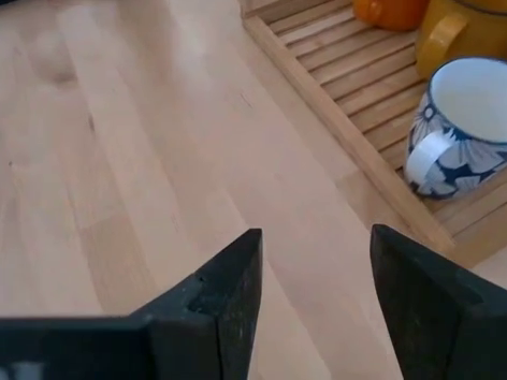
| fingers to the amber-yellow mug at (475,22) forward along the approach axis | 11 in. |
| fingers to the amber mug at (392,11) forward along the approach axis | 15 in. |
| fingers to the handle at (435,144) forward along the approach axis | 6 in. |
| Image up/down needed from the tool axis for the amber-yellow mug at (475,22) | Up. |
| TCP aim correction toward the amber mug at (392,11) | Right by 5 in, then up by 4 in. |
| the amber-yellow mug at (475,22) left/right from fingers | Right by 7 in. |
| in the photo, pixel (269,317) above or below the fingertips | Below. |
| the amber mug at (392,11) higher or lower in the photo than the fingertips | Higher. |
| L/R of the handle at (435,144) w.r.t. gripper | Right. |
